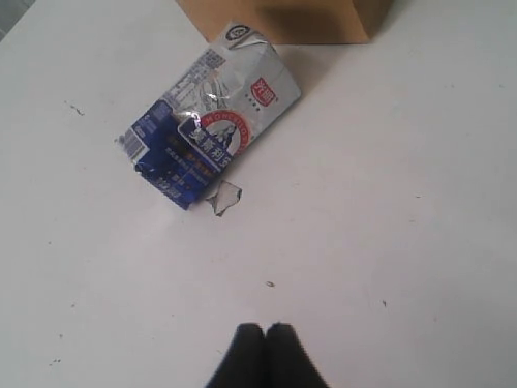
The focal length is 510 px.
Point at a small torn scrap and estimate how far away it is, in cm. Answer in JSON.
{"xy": [229, 196], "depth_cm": 28.7}
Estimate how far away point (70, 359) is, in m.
0.289
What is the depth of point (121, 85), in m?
0.406
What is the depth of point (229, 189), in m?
0.289
